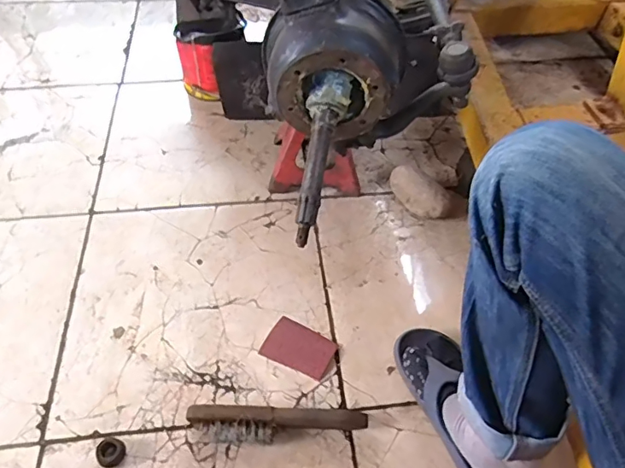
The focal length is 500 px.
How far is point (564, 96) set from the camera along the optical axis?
1.156 metres

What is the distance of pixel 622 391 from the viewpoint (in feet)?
1.171

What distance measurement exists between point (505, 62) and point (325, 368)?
935 millimetres

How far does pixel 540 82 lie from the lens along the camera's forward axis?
1.184 metres

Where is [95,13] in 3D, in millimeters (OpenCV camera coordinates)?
(-585, -595, 1335)

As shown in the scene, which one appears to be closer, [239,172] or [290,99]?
[290,99]

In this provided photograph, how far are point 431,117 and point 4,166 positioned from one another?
2.899 feet

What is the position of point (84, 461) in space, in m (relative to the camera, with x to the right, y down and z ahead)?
(-0.294, 0.293, 0.643)

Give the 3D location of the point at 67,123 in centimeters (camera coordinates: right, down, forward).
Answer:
(-52.0, -23.4, 105.2)

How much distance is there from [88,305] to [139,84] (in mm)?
603

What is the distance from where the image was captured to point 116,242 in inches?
33.92

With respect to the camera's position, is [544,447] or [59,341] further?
[59,341]

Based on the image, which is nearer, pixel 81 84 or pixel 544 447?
pixel 544 447

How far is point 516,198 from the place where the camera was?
367 millimetres

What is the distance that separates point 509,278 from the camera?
402 millimetres

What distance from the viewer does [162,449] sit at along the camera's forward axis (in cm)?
65.6

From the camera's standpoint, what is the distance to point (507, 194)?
0.375 meters

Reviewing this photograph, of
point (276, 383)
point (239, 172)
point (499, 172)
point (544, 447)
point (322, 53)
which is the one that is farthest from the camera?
point (239, 172)

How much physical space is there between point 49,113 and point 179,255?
505mm

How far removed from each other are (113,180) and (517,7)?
0.934 m

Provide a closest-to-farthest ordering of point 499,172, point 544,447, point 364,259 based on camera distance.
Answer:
point 499,172 < point 544,447 < point 364,259

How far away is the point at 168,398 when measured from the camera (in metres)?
0.696

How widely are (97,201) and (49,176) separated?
0.387ft
